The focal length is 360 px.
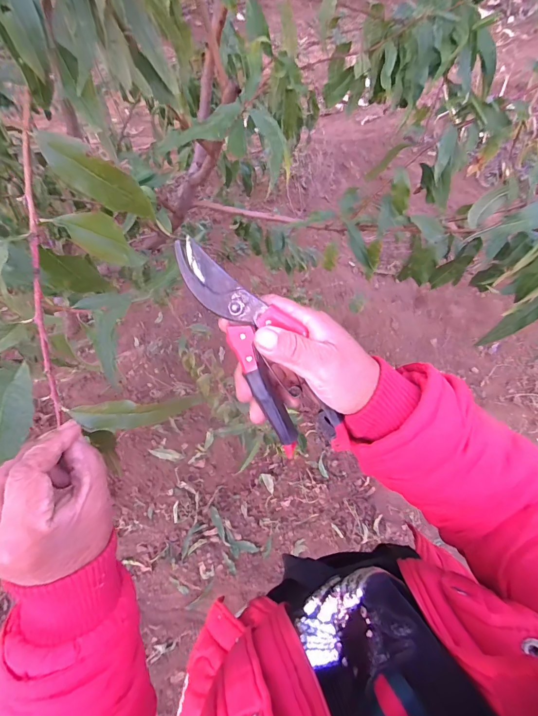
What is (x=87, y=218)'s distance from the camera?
0.241 m

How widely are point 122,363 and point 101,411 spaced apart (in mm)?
1455

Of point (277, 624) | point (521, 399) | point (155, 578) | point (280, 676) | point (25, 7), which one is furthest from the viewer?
point (521, 399)

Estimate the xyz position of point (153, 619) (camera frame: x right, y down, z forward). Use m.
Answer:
(-0.373, 0.847, 1.150)

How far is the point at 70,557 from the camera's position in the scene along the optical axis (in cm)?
22.1

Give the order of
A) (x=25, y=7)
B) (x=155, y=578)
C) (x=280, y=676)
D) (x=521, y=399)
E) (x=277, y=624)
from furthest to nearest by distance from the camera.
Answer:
(x=521, y=399)
(x=155, y=578)
(x=277, y=624)
(x=280, y=676)
(x=25, y=7)

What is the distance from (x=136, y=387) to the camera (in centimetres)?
149.8

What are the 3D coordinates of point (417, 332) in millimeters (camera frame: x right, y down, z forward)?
(661, -116, 1583)

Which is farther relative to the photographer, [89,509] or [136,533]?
[136,533]

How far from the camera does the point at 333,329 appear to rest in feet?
0.839

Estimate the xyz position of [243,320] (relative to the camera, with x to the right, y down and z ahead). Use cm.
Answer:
(-1.8, -2.8, 26.2)

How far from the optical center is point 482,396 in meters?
1.489

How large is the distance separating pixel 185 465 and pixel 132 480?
0.687ft

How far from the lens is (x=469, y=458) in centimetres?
27.0

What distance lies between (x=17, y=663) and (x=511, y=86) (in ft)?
2.906

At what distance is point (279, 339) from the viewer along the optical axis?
24.4 centimetres

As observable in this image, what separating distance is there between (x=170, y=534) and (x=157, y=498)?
0.435 ft

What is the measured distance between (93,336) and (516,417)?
1.892m

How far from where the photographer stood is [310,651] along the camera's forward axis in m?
0.266

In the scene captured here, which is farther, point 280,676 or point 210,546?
point 210,546

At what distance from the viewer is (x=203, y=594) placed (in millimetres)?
1158

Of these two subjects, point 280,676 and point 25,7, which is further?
point 280,676

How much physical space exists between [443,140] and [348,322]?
1.092m
